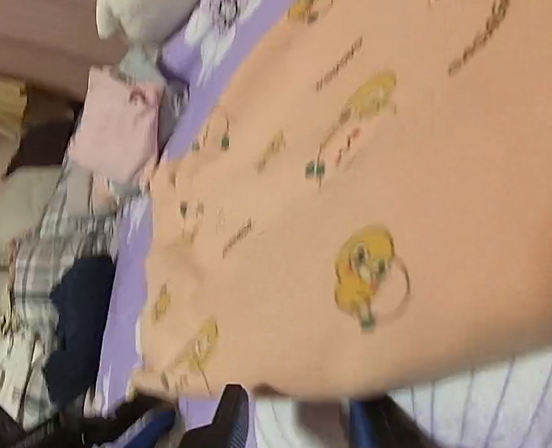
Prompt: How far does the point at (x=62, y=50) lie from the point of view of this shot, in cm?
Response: 138.5 cm.

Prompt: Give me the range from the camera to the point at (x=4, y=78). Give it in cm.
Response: 131.6 cm.

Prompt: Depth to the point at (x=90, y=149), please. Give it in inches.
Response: 27.7 in.

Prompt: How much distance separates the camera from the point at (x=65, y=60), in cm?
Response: 143.1 cm.

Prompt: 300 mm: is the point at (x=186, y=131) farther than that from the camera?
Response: Yep.

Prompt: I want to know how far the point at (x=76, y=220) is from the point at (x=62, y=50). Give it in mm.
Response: 863 mm.

